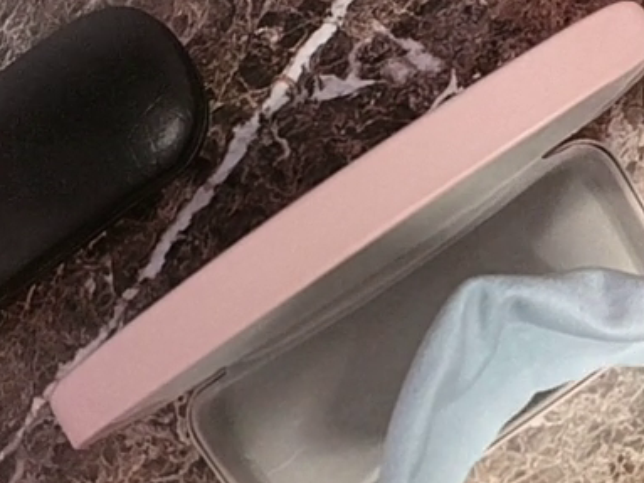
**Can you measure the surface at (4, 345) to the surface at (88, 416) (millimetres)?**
112

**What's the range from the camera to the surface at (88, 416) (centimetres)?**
11.1

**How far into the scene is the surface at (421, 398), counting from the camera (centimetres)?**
10.7

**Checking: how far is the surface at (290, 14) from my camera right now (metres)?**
0.189

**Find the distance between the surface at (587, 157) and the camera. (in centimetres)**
17.0

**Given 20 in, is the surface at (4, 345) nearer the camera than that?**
Yes

